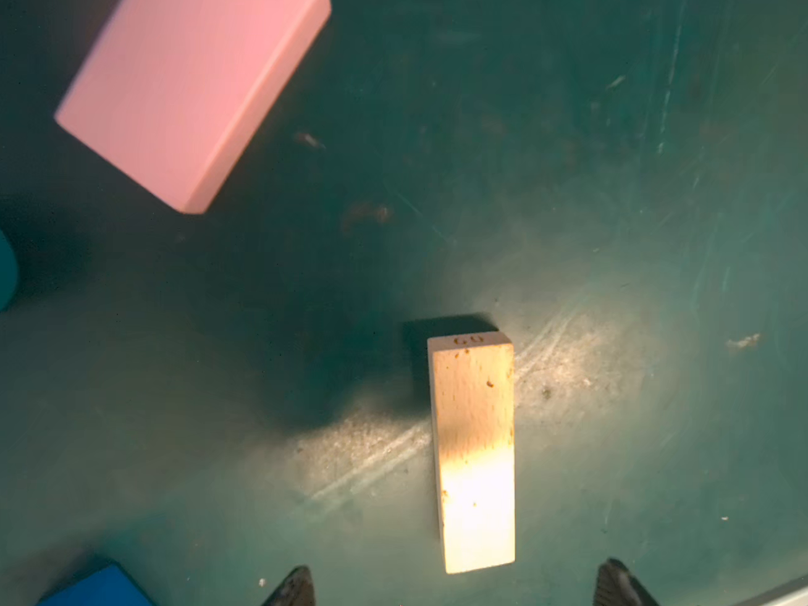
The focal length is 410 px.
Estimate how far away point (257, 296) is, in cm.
12.0
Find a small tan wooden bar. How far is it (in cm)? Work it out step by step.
Pixel: (472, 449)
Edges: (435, 455), (514, 450)
Size in pixels = sqrt((514 - 435)^2 + (455 - 450)^2) = 79 px
Real size: about 2.4 cm
Depth = focal length * real size / size in pixels = 410 * 2.4 / 79 = 12.5 cm
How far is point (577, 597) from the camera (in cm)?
17.2
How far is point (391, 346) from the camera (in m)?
0.13
